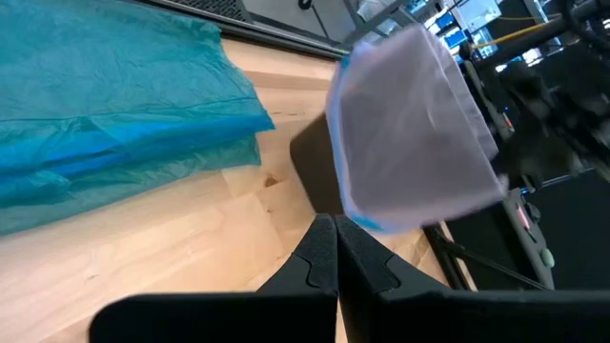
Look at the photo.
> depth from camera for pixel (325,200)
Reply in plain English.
I'd estimate 0.433 m.
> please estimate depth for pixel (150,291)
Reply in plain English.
It's 0.254 m away.
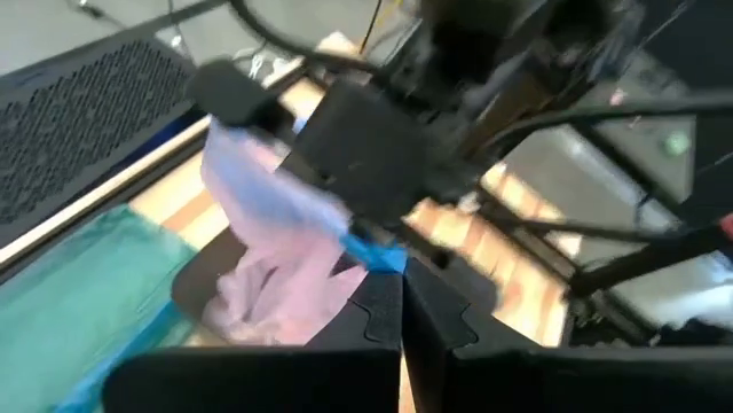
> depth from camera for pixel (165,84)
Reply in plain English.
I'd estimate 0.866 m.
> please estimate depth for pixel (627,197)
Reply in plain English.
It's 2.492 m away.
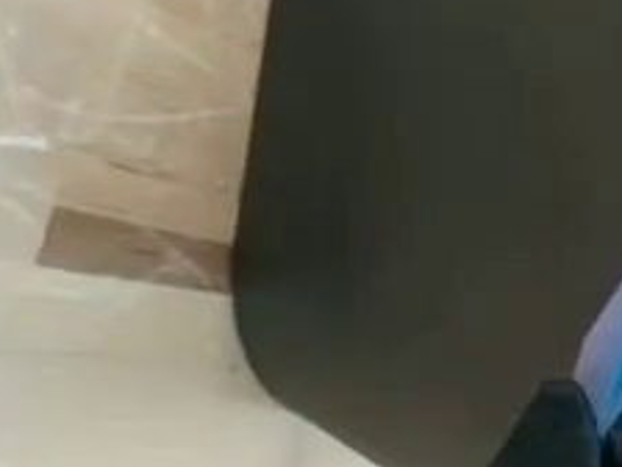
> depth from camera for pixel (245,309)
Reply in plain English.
I'd estimate 0.190 m.
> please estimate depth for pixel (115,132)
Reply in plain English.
It's 0.160 m away.
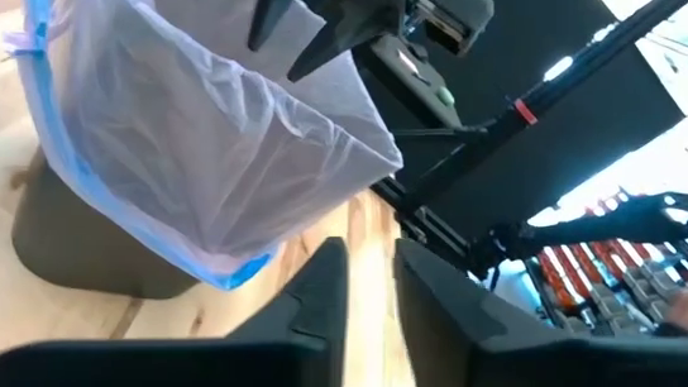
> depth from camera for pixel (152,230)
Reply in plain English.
I'd estimate 0.250 m.
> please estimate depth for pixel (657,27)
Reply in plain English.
It's 0.634 m away.
